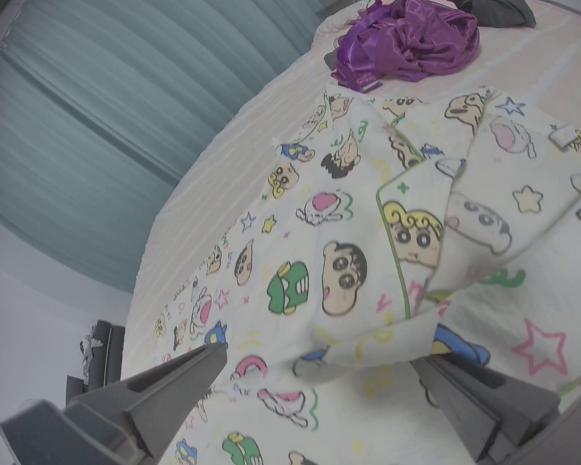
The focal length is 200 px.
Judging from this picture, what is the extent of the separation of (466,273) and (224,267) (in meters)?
0.26

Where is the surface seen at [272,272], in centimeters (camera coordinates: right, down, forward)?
(-1.8, 3.9, 18.9)

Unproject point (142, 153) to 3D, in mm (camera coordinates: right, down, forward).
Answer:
(-1075, -579, 1197)

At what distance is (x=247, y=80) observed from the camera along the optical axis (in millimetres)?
1123

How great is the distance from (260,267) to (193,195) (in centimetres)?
55.5

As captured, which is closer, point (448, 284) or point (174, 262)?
point (448, 284)

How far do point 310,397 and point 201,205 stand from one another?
0.49 metres

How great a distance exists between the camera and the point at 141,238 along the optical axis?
5.077 feet

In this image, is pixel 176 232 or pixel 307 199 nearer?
pixel 307 199

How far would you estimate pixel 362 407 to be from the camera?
7.9 centimetres

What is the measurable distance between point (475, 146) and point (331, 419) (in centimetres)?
21.9

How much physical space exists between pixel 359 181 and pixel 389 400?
16.3 centimetres

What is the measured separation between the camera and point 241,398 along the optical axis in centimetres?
13.2

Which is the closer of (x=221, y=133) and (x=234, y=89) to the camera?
(x=221, y=133)

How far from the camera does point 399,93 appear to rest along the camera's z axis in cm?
20.1

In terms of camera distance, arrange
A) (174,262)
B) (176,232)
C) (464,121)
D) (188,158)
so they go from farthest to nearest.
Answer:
(188,158) → (176,232) → (174,262) → (464,121)

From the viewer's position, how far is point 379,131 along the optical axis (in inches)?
5.80

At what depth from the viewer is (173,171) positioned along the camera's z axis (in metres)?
1.35

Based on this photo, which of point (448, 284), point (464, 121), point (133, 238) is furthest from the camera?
point (133, 238)

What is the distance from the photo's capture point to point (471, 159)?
0.11 m

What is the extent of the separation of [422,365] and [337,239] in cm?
10.1

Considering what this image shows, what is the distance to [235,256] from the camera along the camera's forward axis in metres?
0.25

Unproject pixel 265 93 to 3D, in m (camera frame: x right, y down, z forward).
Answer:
(-0.125, -0.630, 0.791)
